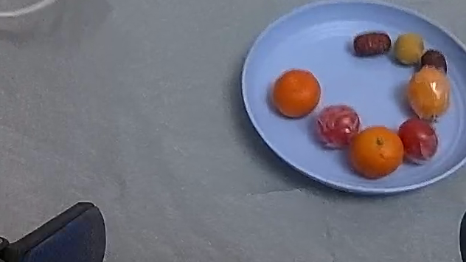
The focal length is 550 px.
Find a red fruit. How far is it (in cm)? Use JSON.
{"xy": [419, 138], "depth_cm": 39.0}
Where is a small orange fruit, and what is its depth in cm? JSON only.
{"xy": [296, 91], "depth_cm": 41.7}
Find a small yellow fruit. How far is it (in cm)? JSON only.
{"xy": [406, 52], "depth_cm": 46.1}
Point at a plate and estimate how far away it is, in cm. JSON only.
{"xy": [312, 38], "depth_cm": 48.0}
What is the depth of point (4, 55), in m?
0.315
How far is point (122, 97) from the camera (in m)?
0.406
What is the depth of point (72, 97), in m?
0.358
